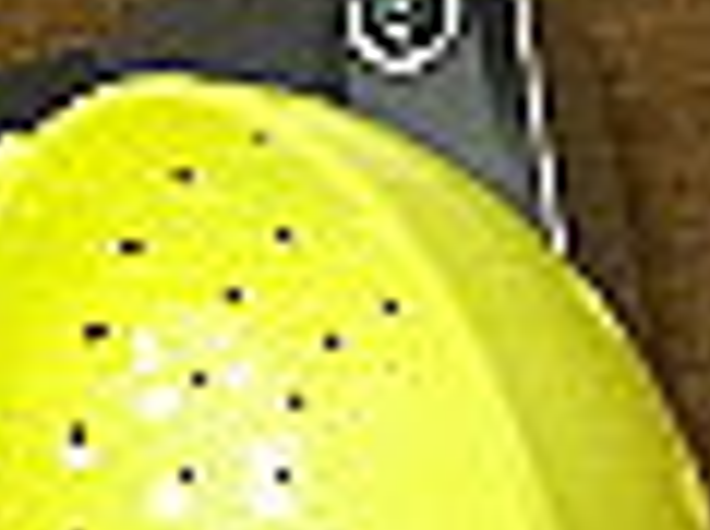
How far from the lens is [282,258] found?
0.206 meters

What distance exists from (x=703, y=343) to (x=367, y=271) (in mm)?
569

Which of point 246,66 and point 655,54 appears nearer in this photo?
point 246,66

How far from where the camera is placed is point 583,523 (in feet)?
0.378

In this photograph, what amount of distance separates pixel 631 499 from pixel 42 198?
0.117 meters

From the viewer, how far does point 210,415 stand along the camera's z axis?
206 millimetres

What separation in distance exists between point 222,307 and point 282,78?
1.121 feet

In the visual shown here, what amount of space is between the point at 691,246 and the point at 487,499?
0.581 meters

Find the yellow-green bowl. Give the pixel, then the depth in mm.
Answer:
(294, 427), 203 mm

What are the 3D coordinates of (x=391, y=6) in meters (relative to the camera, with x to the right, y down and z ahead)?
(0.017, -0.124, 0.510)

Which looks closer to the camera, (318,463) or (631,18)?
(318,463)

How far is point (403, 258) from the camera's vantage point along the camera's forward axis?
0.492 feet

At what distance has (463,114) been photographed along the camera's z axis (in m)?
0.492

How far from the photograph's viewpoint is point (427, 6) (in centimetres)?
50.6

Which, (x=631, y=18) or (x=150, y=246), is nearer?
(x=150, y=246)

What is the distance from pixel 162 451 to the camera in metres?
0.208

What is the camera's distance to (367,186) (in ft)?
0.530

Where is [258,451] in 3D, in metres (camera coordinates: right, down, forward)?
(-0.017, 0.034, 0.204)
